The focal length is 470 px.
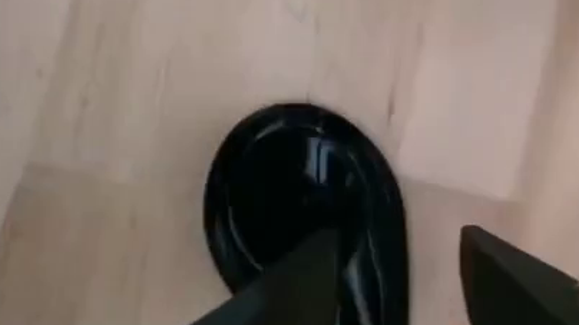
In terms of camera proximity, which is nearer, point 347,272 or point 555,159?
point 347,272

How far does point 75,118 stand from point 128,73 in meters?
0.016

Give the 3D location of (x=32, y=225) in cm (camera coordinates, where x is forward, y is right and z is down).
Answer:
(11.9, -6.0, 1.5)

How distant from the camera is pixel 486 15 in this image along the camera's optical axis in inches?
5.11

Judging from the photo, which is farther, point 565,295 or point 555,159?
point 555,159

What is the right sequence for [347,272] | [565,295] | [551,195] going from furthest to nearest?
[551,195], [347,272], [565,295]

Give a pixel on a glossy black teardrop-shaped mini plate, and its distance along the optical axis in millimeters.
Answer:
[304, 201], 112 millimeters

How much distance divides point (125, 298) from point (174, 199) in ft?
0.088

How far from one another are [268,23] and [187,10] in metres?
0.020

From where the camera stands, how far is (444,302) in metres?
0.129

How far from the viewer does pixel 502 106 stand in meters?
0.130

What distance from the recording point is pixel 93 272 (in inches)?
4.73

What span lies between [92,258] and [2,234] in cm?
2.0

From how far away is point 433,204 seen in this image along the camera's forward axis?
0.421ft

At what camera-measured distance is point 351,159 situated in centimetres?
11.3

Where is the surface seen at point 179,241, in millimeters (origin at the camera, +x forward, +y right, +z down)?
(122, -27, 20)

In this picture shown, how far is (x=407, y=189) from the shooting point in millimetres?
128

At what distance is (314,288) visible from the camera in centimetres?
8.0
